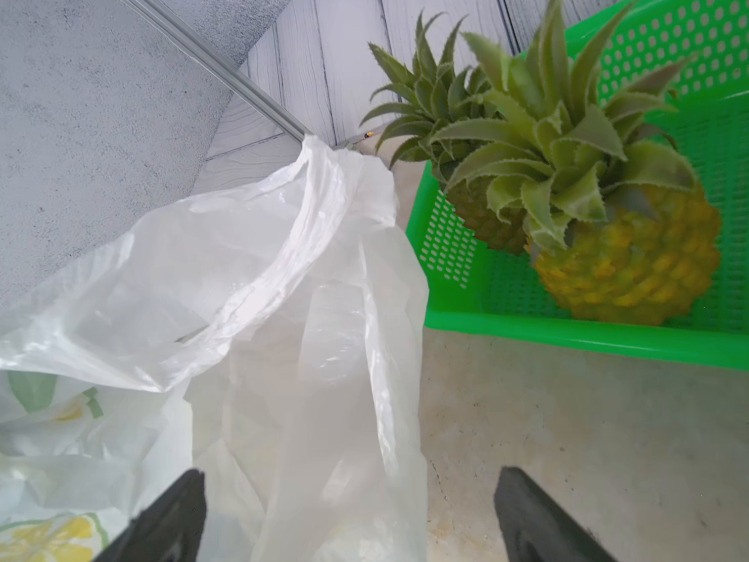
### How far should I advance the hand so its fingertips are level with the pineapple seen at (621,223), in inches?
Around 4.4 inches to go.

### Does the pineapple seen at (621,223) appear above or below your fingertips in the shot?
The pineapple seen at (621,223) appears above the fingertips in the shot.

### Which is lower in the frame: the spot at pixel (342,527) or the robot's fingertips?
In the frame, the spot at pixel (342,527) appears lower than the robot's fingertips.

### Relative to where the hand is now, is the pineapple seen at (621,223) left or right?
For the pineapple seen at (621,223), it's right.

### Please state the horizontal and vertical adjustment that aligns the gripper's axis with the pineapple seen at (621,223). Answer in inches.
Move 5.5 inches to the right and 1.3 inches up.

